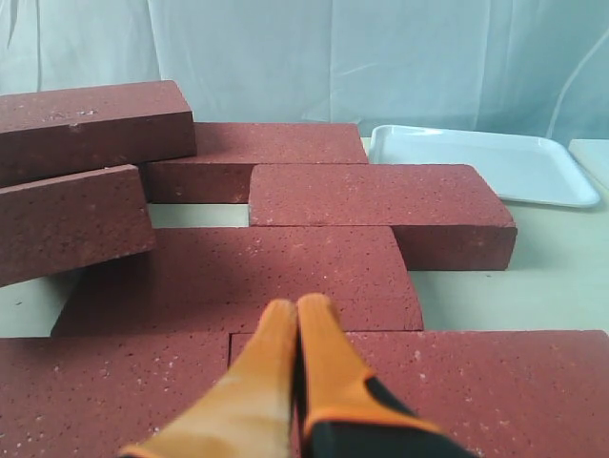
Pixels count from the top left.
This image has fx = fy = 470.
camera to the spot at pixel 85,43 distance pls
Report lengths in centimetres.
Roughly 62 cm from the viewpoint.
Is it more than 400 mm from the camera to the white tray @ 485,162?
Yep
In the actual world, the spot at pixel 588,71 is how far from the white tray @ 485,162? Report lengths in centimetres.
It comes to 21 cm.
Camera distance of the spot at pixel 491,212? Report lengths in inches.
It's about 17 in away.
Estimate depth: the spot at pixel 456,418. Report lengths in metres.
The depth is 0.25 m.
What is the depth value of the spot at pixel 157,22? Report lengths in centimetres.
The depth is 61 cm.
